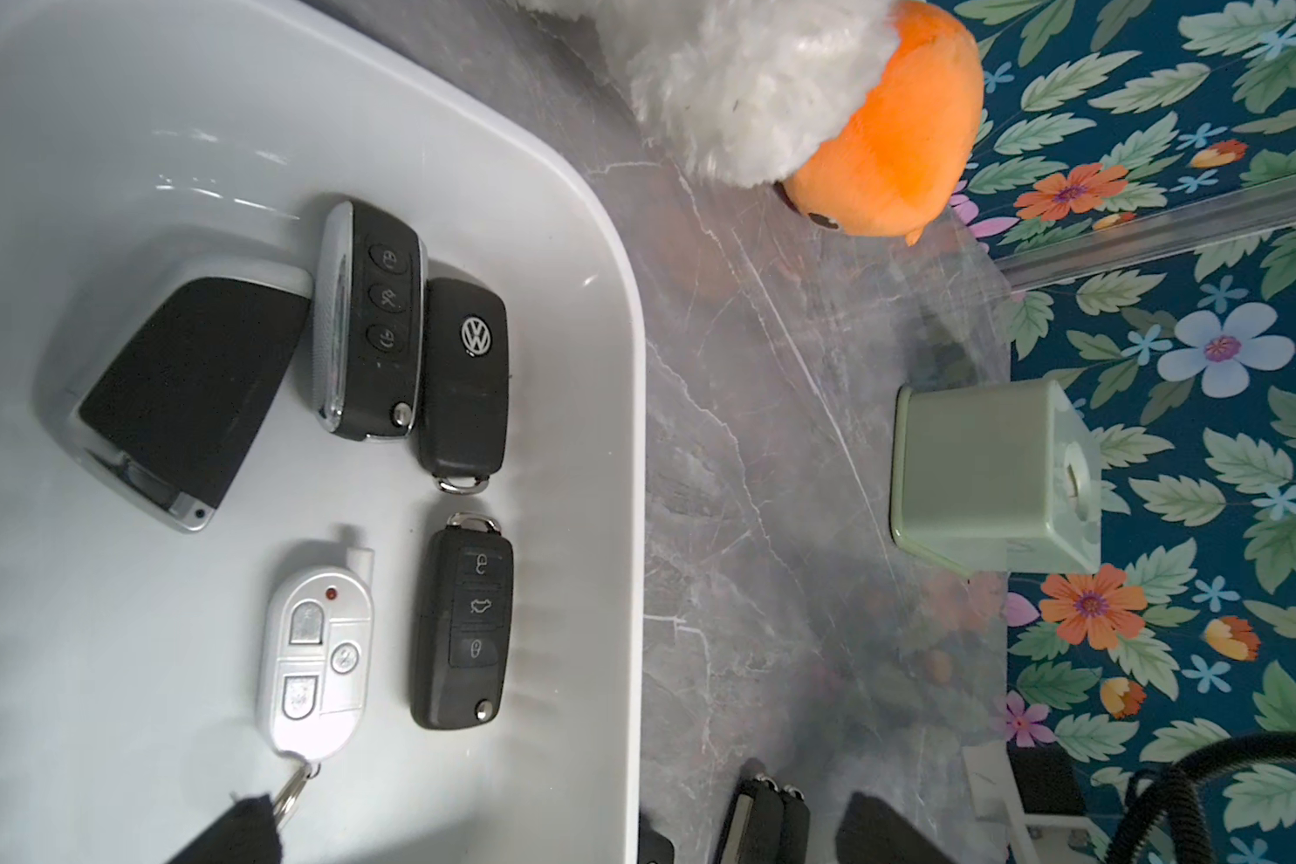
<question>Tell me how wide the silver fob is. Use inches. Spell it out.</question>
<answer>One inch.</answer>
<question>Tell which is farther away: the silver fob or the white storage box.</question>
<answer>The silver fob.</answer>
